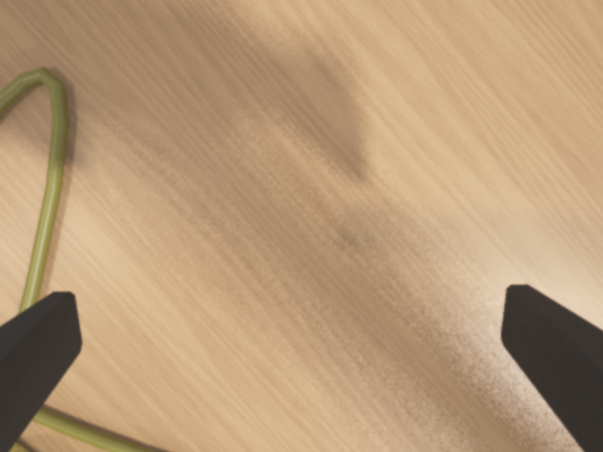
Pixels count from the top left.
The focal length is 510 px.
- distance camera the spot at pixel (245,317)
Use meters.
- Roughly 0.217 metres.
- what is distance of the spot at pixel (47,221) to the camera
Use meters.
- The spot at pixel (47,221) sits about 0.214 metres away.
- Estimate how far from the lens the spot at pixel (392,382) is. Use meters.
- Somewhere near 0.215 metres.
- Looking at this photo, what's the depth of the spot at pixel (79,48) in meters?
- Roughly 0.211 metres.
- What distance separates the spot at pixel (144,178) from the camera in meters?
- Approximately 0.215 metres.
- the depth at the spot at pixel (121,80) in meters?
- The camera is 0.211 metres from the spot at pixel (121,80).
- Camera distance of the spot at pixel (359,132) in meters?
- It's about 0.206 metres away.
